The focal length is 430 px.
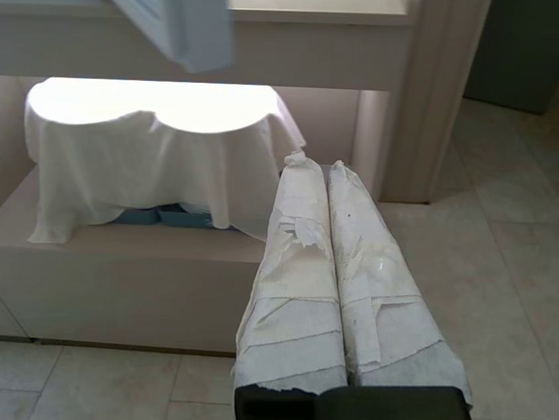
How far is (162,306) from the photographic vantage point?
39.83 inches

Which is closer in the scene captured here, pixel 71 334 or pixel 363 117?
pixel 363 117

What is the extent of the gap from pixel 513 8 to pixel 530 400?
159.1 cm

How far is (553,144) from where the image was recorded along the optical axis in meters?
1.869

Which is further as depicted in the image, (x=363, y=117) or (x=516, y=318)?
(x=516, y=318)

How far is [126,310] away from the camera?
1.037 metres

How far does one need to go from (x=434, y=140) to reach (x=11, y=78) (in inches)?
48.16

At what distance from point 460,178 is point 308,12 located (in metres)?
1.372

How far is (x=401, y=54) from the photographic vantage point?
564mm

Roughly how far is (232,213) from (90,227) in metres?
0.327

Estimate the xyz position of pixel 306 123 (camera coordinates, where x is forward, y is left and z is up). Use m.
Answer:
(1.055, -0.068, 0.213)

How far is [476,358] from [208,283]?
2.534ft

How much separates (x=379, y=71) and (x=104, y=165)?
560 millimetres

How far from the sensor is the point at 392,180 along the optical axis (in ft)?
5.126

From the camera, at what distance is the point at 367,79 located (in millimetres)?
595

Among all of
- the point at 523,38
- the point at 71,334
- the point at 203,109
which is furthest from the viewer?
the point at 523,38

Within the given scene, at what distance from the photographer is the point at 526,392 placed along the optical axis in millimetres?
1102

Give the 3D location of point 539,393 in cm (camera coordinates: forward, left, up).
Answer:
(110.3, -67.8, -47.6)

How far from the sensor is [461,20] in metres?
1.164

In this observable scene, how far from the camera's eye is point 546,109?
81.36 inches

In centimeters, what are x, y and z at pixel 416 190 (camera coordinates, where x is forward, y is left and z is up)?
(158.7, -50.8, 7.2)

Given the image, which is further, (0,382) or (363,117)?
(0,382)

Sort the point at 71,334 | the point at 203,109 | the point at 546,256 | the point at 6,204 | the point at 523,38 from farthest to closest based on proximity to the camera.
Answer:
the point at 523,38, the point at 546,256, the point at 71,334, the point at 6,204, the point at 203,109
